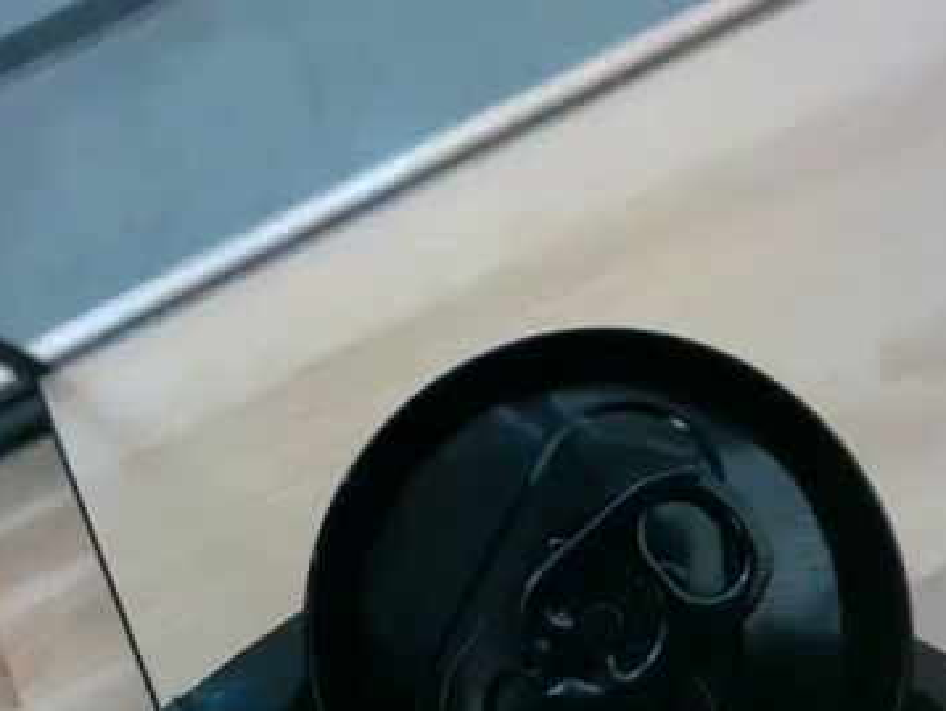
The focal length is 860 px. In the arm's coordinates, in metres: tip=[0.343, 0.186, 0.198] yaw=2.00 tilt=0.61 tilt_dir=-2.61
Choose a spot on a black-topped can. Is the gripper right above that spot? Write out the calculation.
Black-topped can: pixel (606, 630)
Spot straight below the gripper: (586, 632)
Gap right in the picture ≈ 0.001 m
Gap up in the picture ≈ -0.002 m
Picture right, in the arm's axes = (cos(yaw), sin(yaw)) = (cos(2.00), sin(2.00)) = (-0.416, 0.909)
Picture up, in the arm's axes = (-sin(yaw), cos(yaw)) = (-0.909, -0.416)
Move = gap right × picture right + gap up × picture up = 0.001 × (-0.416, 0.909) + (-0.002) × (-0.909, -0.416) = (0.001, 0.002) m
New position = tip + move = (0.343, 0.186) + (0.001, 0.002) = (0.344, 0.188) m
Distance to move = √(0.001² + 0.002²) = 0.002 m
Lined up (within 0.02 m)? 0.002 < 0.02, so yes
